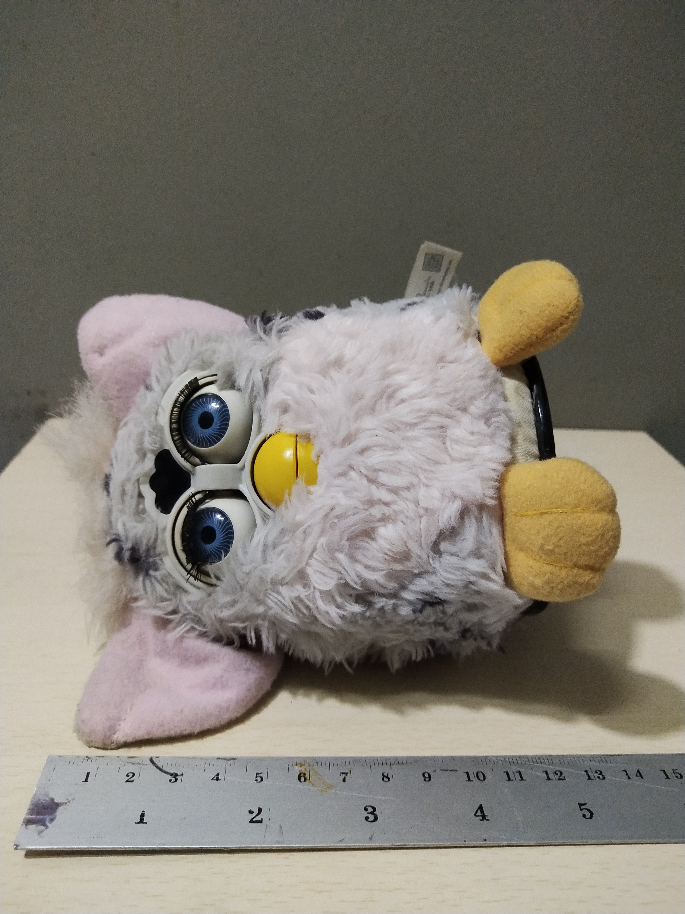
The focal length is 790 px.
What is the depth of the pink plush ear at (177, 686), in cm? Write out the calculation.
Edges: (106, 642), (266, 692)
Physical size ≈ 4.4 cm
Size in pixels = sqrt((266 - 106)^2 + (692 - 642)^2) = 168 px
Distance from the camera = focal length * physical size / size in pixels = 790 * 4.4 / 168 = 20.7 cm
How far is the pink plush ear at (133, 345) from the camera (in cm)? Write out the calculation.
Edges: (114, 413), (242, 317)
Physical size ≈ 4.7 cm
Size in pixels = sqrt((242 - 114)^2 + (413 - 317)^2) = 160 px
Distance from the camera = focal length * physical size / size in pixels = 790 * 4.7 / 160 = 23.2 cm
